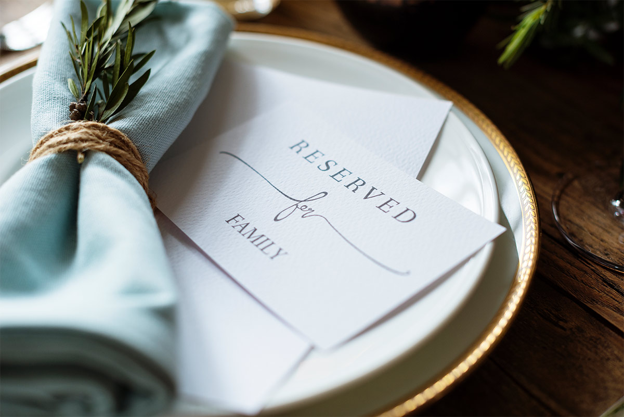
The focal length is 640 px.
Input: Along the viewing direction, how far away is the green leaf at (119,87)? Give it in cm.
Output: 28.2 cm
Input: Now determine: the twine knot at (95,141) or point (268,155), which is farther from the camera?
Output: point (268,155)
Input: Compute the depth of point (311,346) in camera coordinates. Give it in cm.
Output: 22.3 cm
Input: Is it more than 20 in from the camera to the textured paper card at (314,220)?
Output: no
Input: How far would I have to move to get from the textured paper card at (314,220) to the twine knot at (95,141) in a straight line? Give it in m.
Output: 0.094 m
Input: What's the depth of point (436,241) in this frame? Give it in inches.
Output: 10.0 in
